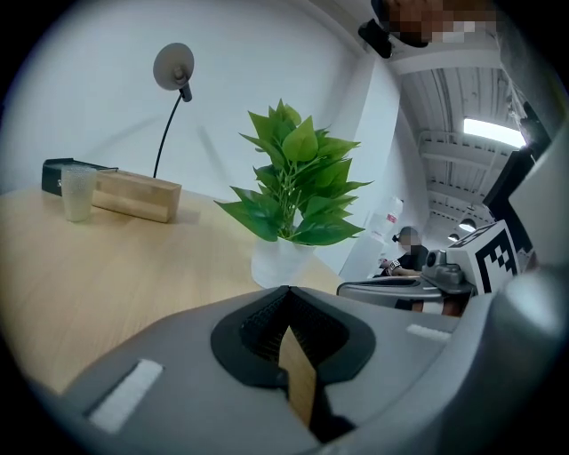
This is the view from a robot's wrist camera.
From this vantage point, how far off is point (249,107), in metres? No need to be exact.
0.61 m
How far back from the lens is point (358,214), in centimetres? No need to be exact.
101 cm
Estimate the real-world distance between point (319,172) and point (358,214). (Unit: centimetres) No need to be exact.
99 cm
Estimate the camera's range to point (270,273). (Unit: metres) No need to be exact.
0.20 m
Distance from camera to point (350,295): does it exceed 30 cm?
no
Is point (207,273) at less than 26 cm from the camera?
yes
